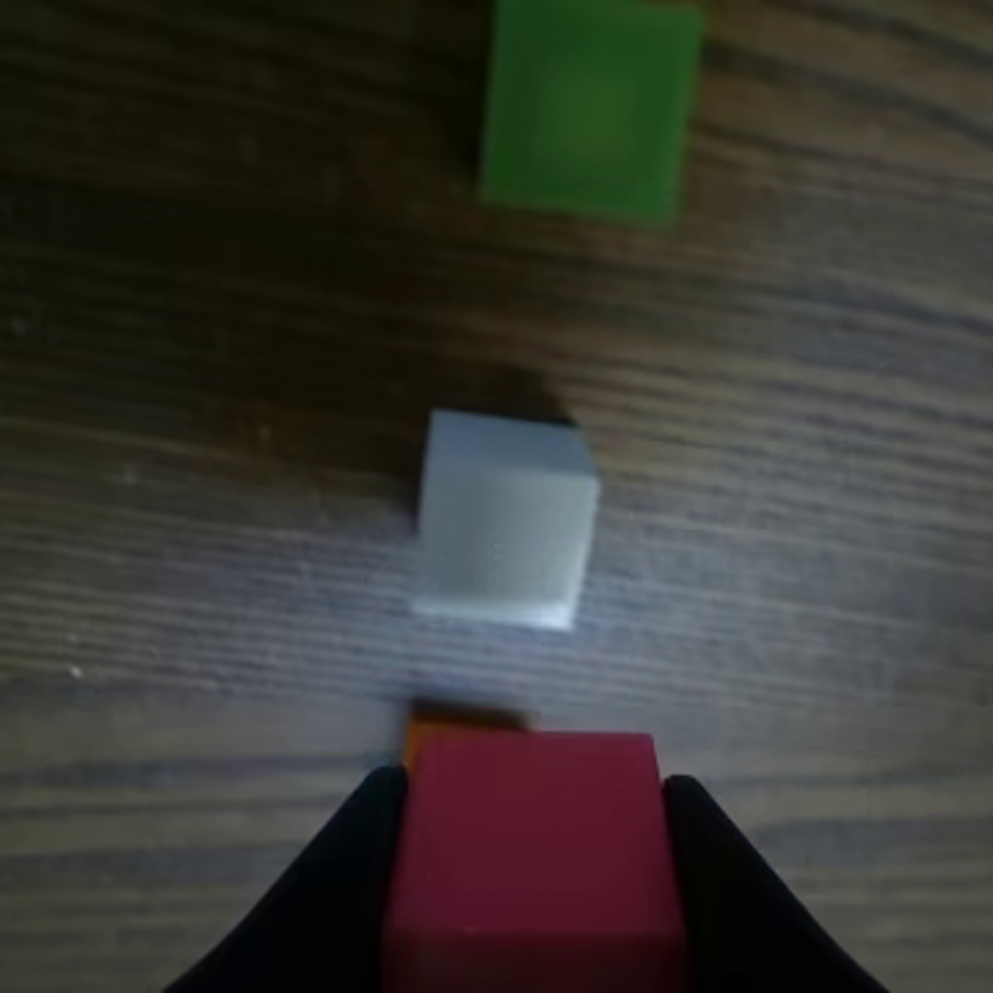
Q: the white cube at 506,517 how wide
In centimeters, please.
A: A gripper closing on the white cube at 506,517 needs an opening of about 2.6 cm.
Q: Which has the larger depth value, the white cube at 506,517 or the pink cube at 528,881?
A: From the camera's viewpoint, the farther of the white cube at 506,517 and the pink cube at 528,881 is the white cube.
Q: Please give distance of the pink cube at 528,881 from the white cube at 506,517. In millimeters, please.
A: The distance of the pink cube at 528,881 from the white cube at 506,517 is about 64 mm.
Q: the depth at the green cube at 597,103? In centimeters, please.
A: The green cube at 597,103 has a depth from the camera of 11.5 cm.
